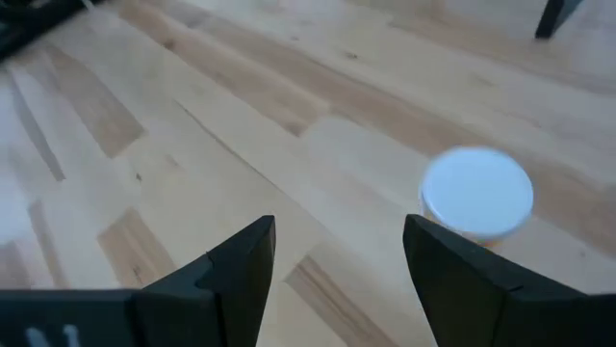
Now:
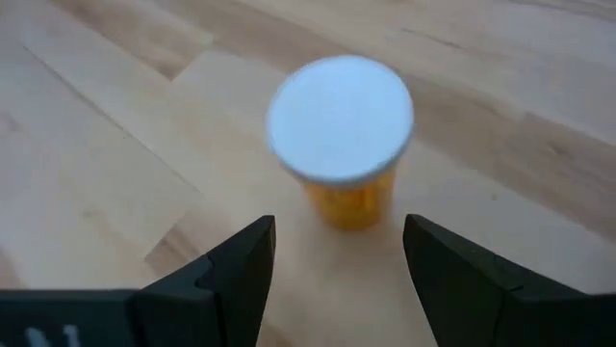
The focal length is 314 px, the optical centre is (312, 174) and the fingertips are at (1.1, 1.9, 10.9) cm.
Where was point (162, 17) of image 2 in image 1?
[286, 85]
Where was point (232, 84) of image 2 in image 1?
[349, 144]
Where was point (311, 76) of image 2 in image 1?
[454, 162]
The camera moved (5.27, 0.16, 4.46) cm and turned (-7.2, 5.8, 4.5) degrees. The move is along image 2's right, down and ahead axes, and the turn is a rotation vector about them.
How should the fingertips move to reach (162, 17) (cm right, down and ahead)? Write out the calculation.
In image 1: (286, 85)
Lens distortion: small
Corrected for the turn = (286, 85) rotated by (7.2, -5.8, -4.5) degrees = (243, 43)
Disparity in x = 243 - 162 = 81 px
Pixels from centre = 243 - 312 = -69 px
Depth = (focal length * move right - pixels from centre * move ahead) / disparity = (314 * 5.27 - (-69) * 4.46) / 81 = (1654.78 - (-307.74)) / 81 = 1962.52 / 81 = 24.2 cm
Right of the camera ~ -11.7 cm
Down from the camera ~ -12.2 cm
From the fingertips = (right, down, depth) - fingertips = (-11.7, -12.2, 24.2) - (1.1, 1.9, 10.9) = (-12.8, -14.1, 13.3) cm
Between the fingers? no
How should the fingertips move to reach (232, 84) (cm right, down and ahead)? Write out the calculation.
In image 1: (349, 144)
Lens distortion: small
Corrected for the turn = (349, 144) rotated by (7.2, -5.8, -4.5) degrees = (313, 102)
Disparity in x = 313 - 232 = 81 px
Pixels from centre = 313 - 312 = 1 px
Depth = (focal length * move right - pixels from centre * move ahead) / disparity = (314 * 5.27 - 1 * 4.46) / 81 = (1654.78 - 4.46) / 81 = 1650.32 / 81 = 20.4 cm
Right of the camera = (x - centre x) * depth / focal length = (232 - 312) * 20.4 / 314 = -5.2 cm
Down from the camera = (y - centre y) * depth / focal length = (84 - 174) * 20.4 / 314 = -5.8 cm
From the fingertips = (right, down, depth) - fingertips = (-5.2, -5.8, 20.4) - (1.1, 1.9, 10.9) = (-6.3, -7.7, 9.5) cm
Between the fingers? no
